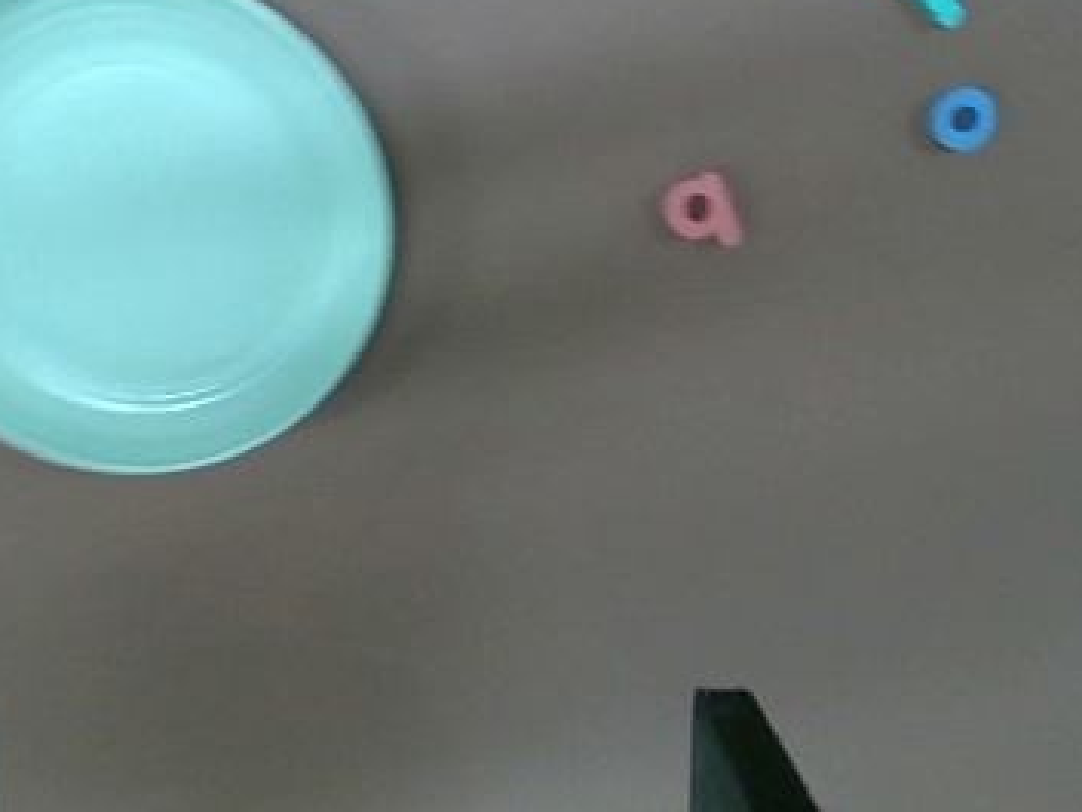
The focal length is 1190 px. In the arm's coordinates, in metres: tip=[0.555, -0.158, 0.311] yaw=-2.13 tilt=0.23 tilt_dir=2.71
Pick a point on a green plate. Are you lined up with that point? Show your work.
Green plate: at (127, 225)
Where the gripper would land: (365, 190)
Offset right in the image ≈ -0.093 m
Offset up in the image ≈ -0.015 m
Image right, in the arm's axes = (cos(yaw), sin(yaw)) = (cos(-2.13), sin(-2.13)) = (-0.531, -0.848)
Image up, in the arm's axes = (-sin(yaw), cos(yaw)) = (0.848, -0.531)
Move = offset right · image right + offset up · image up = -0.093 · (-0.531, -0.848) + (-0.015) · (0.848, -0.531) = (0.037, 0.087) m
New position = tip + move = (0.555, -0.158) + (0.037, 0.087) = (0.592, -0.071) m
Distance to move = √(0.037² + 0.087²) = 0.095 m
Lined up (within 0.02 m)? 0.095 ≥ 0.02, so no
